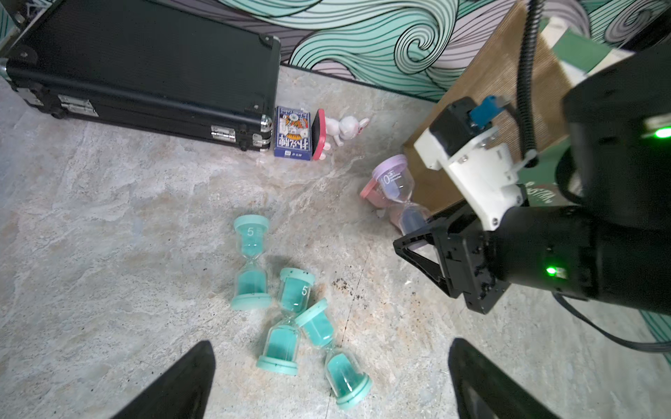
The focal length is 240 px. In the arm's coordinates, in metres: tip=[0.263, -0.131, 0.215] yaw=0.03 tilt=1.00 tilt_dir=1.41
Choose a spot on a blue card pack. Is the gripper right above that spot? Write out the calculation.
Blue card pack: pixel (292, 136)
Spot straight below the gripper: (281, 349)
Gap right in the picture ≈ -0.010 m (measured in the arm's xy plane; from this camera angle, the point appears right of the landing spot)
Gap up in the picture ≈ 0.286 m
Picture right, in the arm's axes = (cos(yaw), sin(yaw)) = (cos(0.03), sin(0.03)) = (1.000, 0.030)
Picture up, in the arm's axes = (-sin(yaw), cos(yaw)) = (-0.030, 1.000)
Move = gap right * picture right + gap up * picture up = -0.010 * (1.000, 0.030) + 0.286 * (-0.030, 1.000) = (-0.019, 0.286) m
New position = tip + move = (0.263, -0.131) + (-0.019, 0.286) = (0.244, 0.155) m
Length of the move = sqrt((-0.019)^2 + 0.286^2) = 0.287 m
Lined up (within 0.02 m)? 0.287 >= 0.02, so no
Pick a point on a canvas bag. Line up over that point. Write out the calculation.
Canvas bag: pixel (508, 83)
Spot straight below the gripper: (281, 349)
Gap right in the picture ≈ 0.224 m
Gap up in the picture ≈ 0.261 m
Picture right, in the arm's axes = (cos(yaw), sin(yaw)) = (cos(0.03), sin(0.03)) = (1.000, 0.030)
Picture up, in the arm's axes = (-sin(yaw), cos(yaw)) = (-0.030, 1.000)
Move = gap right * picture right + gap up * picture up = 0.224 * (1.000, 0.030) + 0.261 * (-0.030, 1.000) = (0.216, 0.268) m
New position = tip + move = (0.263, -0.131) + (0.216, 0.268) = (0.479, 0.137) m
Length of the move = sqrt(0.216^2 + 0.268^2) = 0.344 m
Lined up before the move (within 0.02 m)? 0.344 >= 0.02, so no
